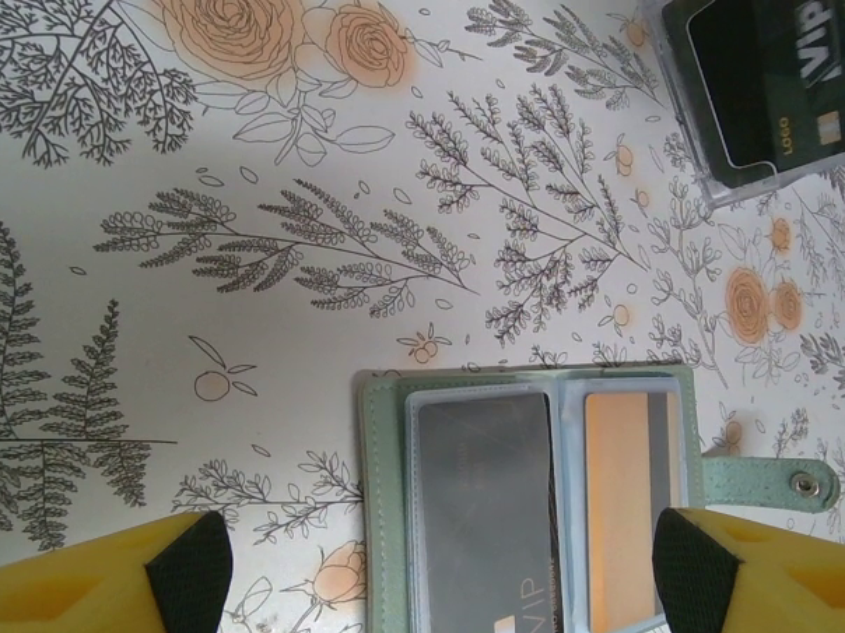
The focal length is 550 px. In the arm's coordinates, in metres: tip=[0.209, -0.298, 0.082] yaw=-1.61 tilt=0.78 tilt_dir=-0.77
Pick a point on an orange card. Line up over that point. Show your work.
Orange card: at (626, 517)
Going straight down, the gripper lands at: (303, 483)
Offset right in the picture ≈ 0.120 m
Offset up in the picture ≈ -0.023 m
Picture right, in the arm's axes = (cos(yaw), sin(yaw)) = (cos(-1.61), sin(-1.61)) = (-0.039, -0.999)
Picture up, in the arm's axes = (-sin(yaw), cos(yaw)) = (0.999, -0.039)
Move = offset right × picture right + offset up × picture up = 0.120 × (-0.039, -0.999) + (-0.023) × (0.999, -0.039) = (-0.028, -0.119) m
Target = tip + move = (0.209, -0.298) + (-0.028, -0.119) = (0.181, -0.417) m
Distance to move = √((-0.028)² + (-0.119)²) = 0.122 m
Lined up before moving (within 0.02 m)? 0.122 ≥ 0.02, so no
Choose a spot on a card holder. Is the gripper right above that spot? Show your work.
Card holder: at (382, 530)
Going straight down, the gripper lands at: (303, 483)
Offset right in the picture ≈ 0.022 m
Offset up in the picture ≈ -0.015 m
Picture right, in the arm's axes = (cos(yaw), sin(yaw)) = (cos(-1.61), sin(-1.61)) = (-0.039, -0.999)
Picture up, in the arm's axes = (-sin(yaw), cos(yaw)) = (0.999, -0.039)
Move = offset right × picture right + offset up × picture up = 0.022 × (-0.039, -0.999) + (-0.015) × (0.999, -0.039) = (-0.016, -0.021) m
Target = tip + move = (0.209, -0.298) + (-0.016, -0.021) = (0.193, -0.319) m
Distance to move = √((-0.016)² + (-0.021)²) = 0.026 m
Lined up (within 0.02 m)? 0.026 ≥ 0.02, so no
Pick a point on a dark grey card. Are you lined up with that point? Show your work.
Dark grey card: at (481, 530)
Going straight down, the gripper lands at: (303, 483)
Offset right in the picture ≈ 0.053 m
Offset up in the picture ≈ -0.018 m
Picture right, in the arm's axes = (cos(yaw), sin(yaw)) = (cos(-1.61), sin(-1.61)) = (-0.039, -0.999)
Picture up, in the arm's axes = (-sin(yaw), cos(yaw)) = (0.999, -0.039)
Move = offset right × picture right + offset up × picture up = 0.053 × (-0.039, -0.999) + (-0.018) × (0.999, -0.039) = (-0.020, -0.052) m
Target = tip + move = (0.209, -0.298) + (-0.020, -0.052) = (0.189, -0.350) m
Distance to move = √((-0.020)² + (-0.052)²) = 0.056 m
Lined up (within 0.02 m)? 0.056 ≥ 0.02, so no
